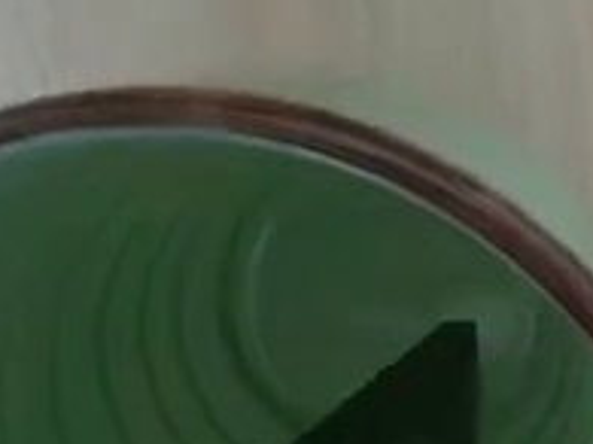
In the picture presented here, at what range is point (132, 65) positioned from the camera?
0.236 m

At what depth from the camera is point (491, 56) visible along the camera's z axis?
0.214 m

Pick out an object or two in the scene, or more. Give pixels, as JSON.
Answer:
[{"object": "green mug", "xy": [156, 390]}]

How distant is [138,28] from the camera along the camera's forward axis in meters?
0.234

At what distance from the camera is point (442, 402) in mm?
84

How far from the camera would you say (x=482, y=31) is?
0.700ft

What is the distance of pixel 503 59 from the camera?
21.3 centimetres

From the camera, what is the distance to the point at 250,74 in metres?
0.229
